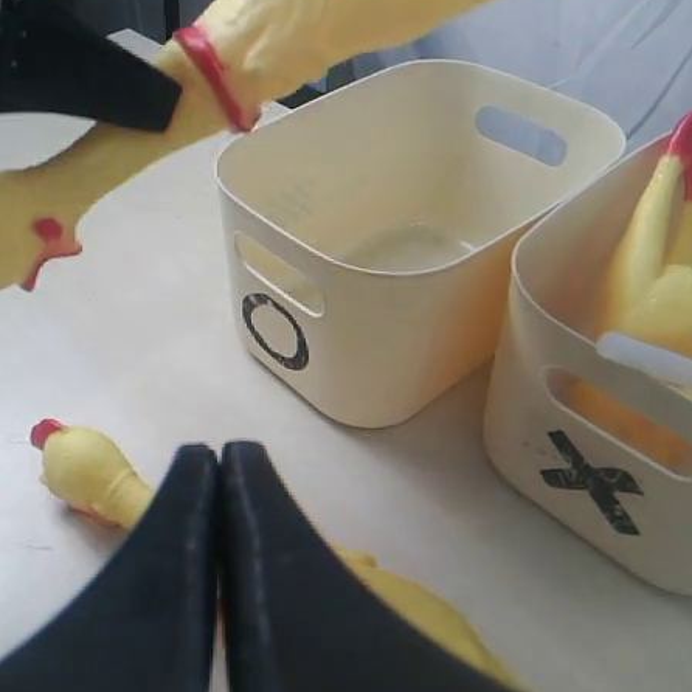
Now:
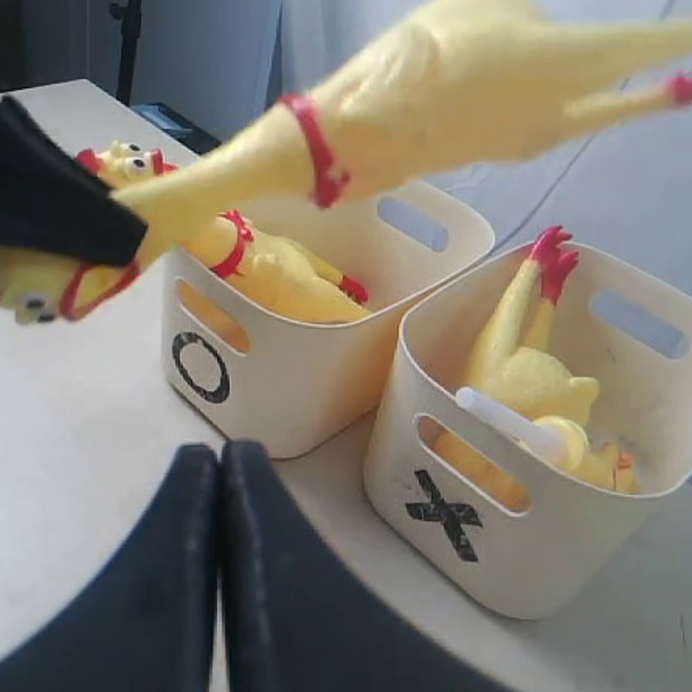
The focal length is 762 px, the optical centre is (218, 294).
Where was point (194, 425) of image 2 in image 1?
[277, 396]
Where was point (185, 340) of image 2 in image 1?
[254, 302]
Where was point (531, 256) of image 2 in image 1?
[669, 151]
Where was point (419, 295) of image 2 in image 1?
[531, 217]
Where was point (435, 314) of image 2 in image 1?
[553, 238]
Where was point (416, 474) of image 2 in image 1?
[550, 435]
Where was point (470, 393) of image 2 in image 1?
[615, 338]
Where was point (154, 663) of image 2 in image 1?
on the gripper
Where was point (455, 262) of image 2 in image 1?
[571, 171]
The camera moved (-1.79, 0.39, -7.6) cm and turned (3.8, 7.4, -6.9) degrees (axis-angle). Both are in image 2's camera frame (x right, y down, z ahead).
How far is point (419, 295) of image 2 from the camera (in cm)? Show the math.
Match in image 1: (531, 217)
Lens distortion: small
With the camera's turn undone = (531, 217) rotated by (-3.8, -7.4, 6.9) degrees = (424, 301)
Shift in y = 301 - 295 = 6 px, too small to triangulate
Depth by eye ≈ 53.0 cm
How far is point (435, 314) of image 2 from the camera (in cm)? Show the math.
Match in image 1: (553, 238)
Lens distortion: small
With the camera's turn undone = (553, 238) rotated by (-3.8, -7.4, 6.9) degrees = (442, 323)
Shift in y = 323 - 314 = 9 px, too small to triangulate
Depth by eye ≈ 53.1 cm
